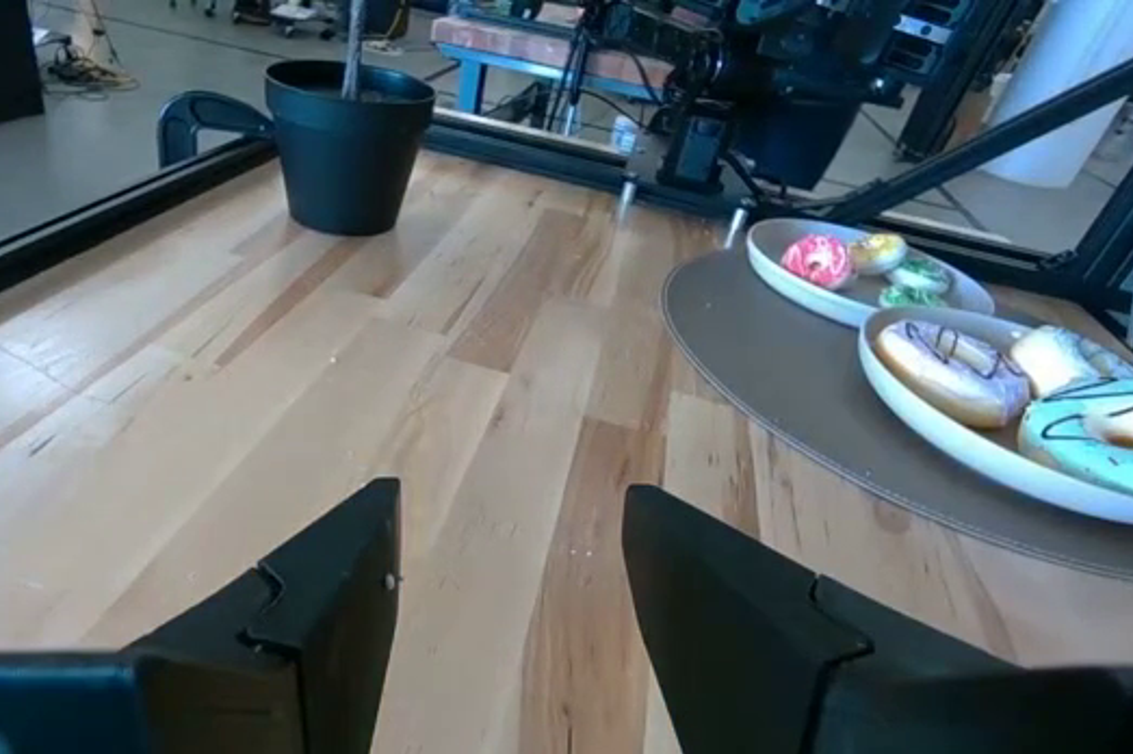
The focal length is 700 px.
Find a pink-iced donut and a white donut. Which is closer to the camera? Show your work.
Pink-iced donut: at (817, 261), depth ≈ 56.7 cm
White donut: at (1053, 354), depth ≈ 40.9 cm
Compare the depths: 40.9 < 56.7
Closer: white donut
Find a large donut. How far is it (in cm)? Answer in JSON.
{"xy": [1088, 425], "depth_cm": 35.6}
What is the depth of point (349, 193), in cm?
50.5
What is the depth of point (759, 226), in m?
0.627
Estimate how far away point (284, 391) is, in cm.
35.9
